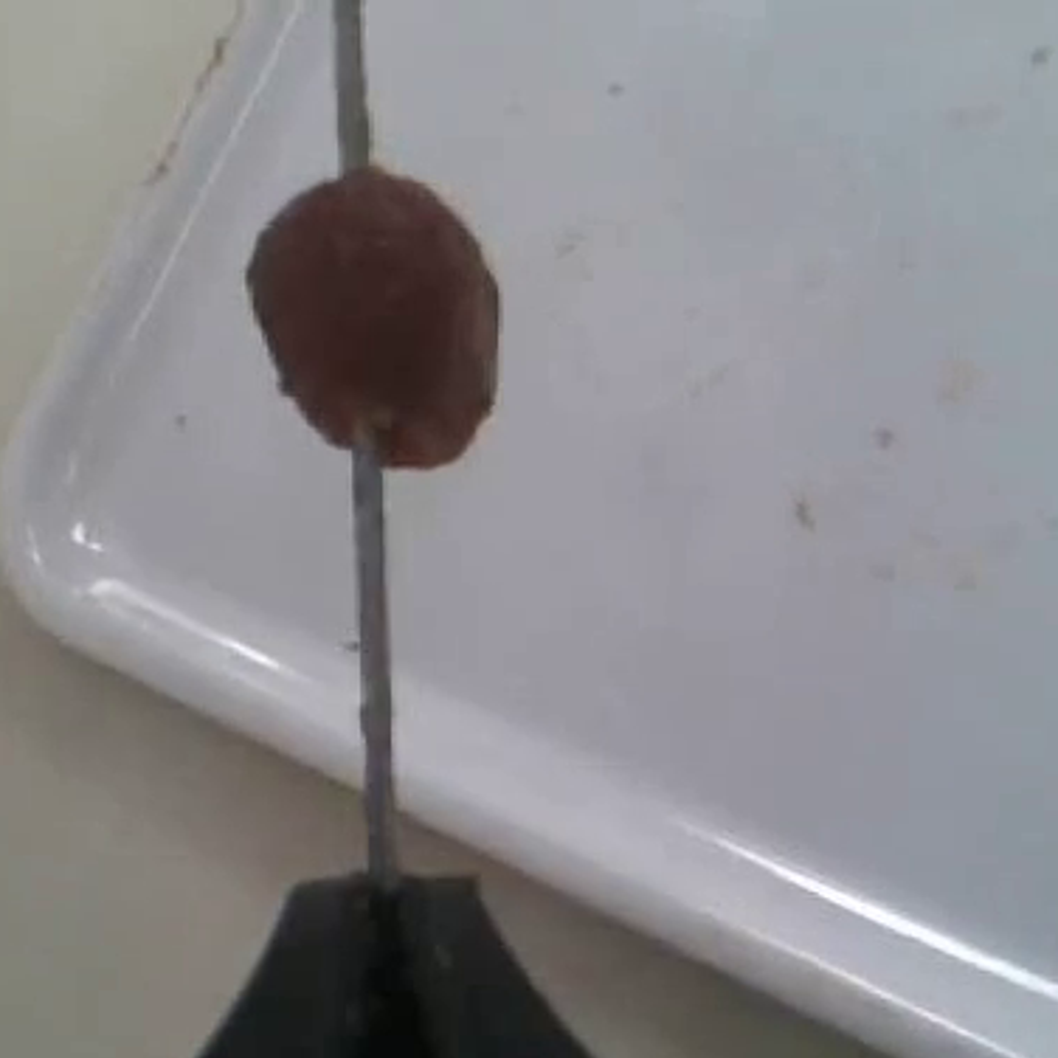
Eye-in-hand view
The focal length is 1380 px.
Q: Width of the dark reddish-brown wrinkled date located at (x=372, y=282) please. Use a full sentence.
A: A gripper closing on the dark reddish-brown wrinkled date located at (x=372, y=282) needs an opening of about 18 millimetres.
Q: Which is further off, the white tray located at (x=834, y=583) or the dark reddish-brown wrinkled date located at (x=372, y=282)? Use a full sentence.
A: Depth comparison of the white tray located at (x=834, y=583) and the dark reddish-brown wrinkled date located at (x=372, y=282): the farther is the white tray.
